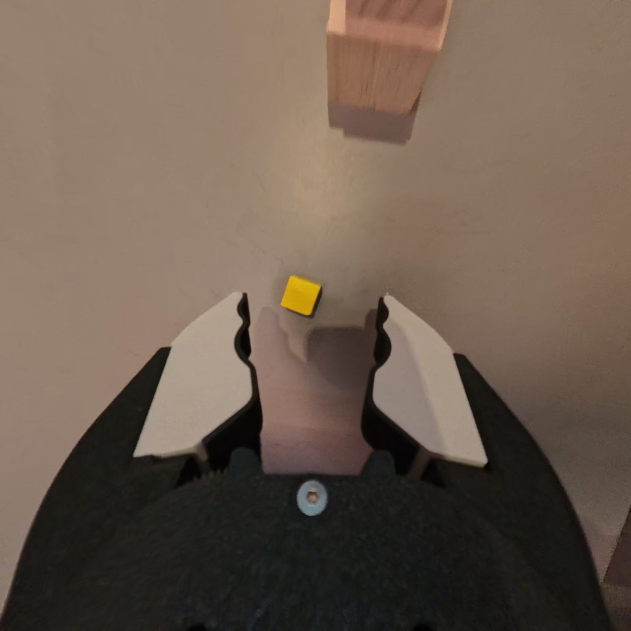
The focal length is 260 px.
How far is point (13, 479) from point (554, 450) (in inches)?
17.33

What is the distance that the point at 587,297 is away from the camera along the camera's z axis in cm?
17.5

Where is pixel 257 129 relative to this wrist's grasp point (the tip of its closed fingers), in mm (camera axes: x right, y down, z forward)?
(-36, -108, 25)

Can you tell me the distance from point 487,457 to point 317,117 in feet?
0.629

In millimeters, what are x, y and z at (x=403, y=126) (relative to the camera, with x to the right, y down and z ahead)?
(54, -116, 163)

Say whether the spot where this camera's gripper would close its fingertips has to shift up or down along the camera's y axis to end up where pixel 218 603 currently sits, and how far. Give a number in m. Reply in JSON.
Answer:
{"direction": "down", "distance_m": 0.051}

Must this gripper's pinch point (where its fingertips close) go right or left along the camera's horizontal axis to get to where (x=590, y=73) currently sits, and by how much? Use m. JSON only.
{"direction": "right", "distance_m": 0.159}

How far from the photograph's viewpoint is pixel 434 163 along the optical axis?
0.166 meters

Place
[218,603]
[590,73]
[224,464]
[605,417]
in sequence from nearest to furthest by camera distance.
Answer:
1. [218,603]
2. [224,464]
3. [590,73]
4. [605,417]

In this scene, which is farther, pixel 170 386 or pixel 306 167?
pixel 306 167

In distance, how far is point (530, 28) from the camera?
0.150 metres

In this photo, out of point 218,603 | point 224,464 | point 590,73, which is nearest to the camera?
point 218,603

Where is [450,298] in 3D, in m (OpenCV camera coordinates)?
(0.092, -0.012, 0.180)

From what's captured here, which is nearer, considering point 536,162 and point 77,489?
point 77,489

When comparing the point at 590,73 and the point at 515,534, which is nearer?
the point at 515,534

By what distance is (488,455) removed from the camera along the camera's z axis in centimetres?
6.1

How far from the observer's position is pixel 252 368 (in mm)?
82

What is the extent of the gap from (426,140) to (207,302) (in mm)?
179

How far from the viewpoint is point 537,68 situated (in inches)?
6.05

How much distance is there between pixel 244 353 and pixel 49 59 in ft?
0.776

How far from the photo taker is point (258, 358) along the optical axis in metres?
0.196

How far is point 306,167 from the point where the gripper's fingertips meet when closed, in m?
0.090

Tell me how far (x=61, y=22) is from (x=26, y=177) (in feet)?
0.320

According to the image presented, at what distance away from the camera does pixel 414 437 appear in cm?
6.4

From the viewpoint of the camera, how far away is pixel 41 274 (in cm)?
19.3

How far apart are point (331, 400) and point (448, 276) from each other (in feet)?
0.394

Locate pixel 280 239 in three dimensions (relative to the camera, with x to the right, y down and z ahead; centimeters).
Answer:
(-2.4, -5.2, 18.0)
